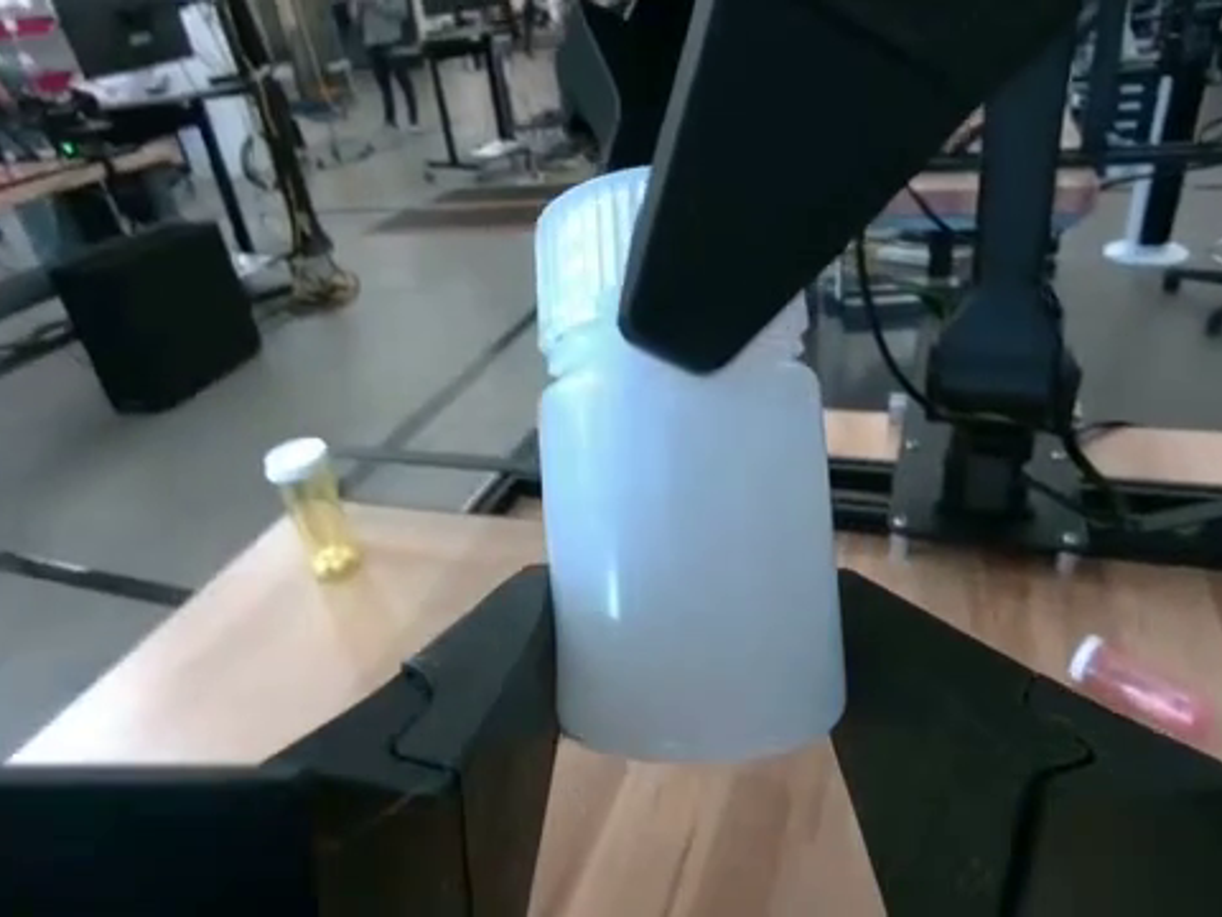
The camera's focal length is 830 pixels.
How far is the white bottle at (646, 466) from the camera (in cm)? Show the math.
Physical size ≈ 3.3 cm
Endpoints: (544, 474), (823, 454)
Apparent size = sqrt((823 - 544)^2 + (474 - 454)^2) = 280 px
Depth = focal length * physical size / apparent size = 830 * 3.3 / 280 = 9.8 cm
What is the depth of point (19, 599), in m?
2.10
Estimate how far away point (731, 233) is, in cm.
8.3
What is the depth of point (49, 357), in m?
3.55
